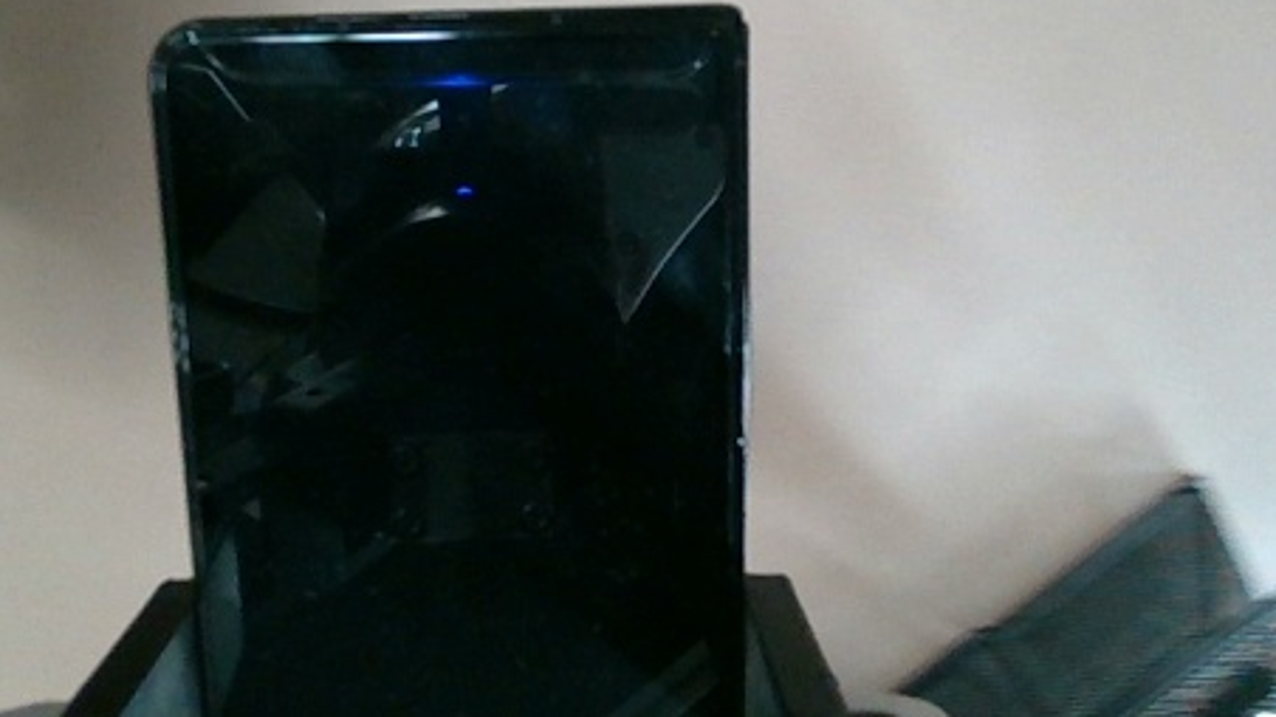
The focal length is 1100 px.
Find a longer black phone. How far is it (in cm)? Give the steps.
Location: (455, 232)
Edge pixels: (185, 440), (741, 435)
Span in the image = sqrt((741 - 185)^2 + (440 - 435)^2) = 556 px
Physical span ≈ 6.8 cm
Distance = focal length * physical span / span in the image = 1100 * 6.8 / 556 = 13.5 cm
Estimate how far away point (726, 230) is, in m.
0.13
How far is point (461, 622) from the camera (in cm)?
13.9
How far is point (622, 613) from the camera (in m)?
0.14
